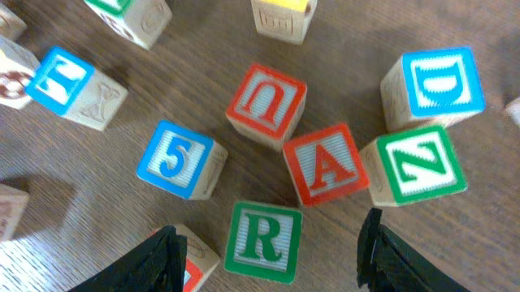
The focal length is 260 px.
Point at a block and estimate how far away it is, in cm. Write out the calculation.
Location: (329, 177)
Opposite edges: (290, 176), (358, 154)
Size in pixels = √((358 − 290)² + (176 − 154)²) = 71 px
Real size ≈ 3.1 cm
Distance from the camera = focal length × real size ÷ size in pixels = 260 × 3.1 ÷ 71 = 11.4 cm
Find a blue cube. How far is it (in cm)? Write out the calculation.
Location: (181, 165)
Opposite edges: (148, 146), (217, 178)
Size in pixels = √((217 − 148)² + (178 − 146)²) = 76 px
Real size ≈ 3.9 cm
Distance from the camera = focal length × real size ÷ size in pixels = 260 × 3.9 ÷ 76 = 13.3 cm
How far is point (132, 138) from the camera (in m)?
0.161
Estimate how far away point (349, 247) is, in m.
0.135
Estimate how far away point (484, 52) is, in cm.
14.5
